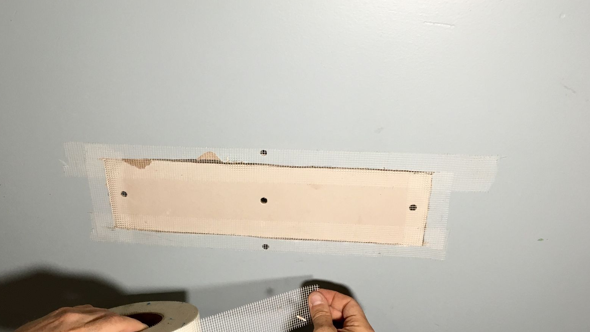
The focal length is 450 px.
What's the distance to the drywall repair patch @ (276, 198) from the camera position? Tell me briefly.
It's about 28.8 inches away.

Longest visible extent of the drywall repair patch @ (276, 198)? Tell me briefly.
Looks like 26.8 inches.

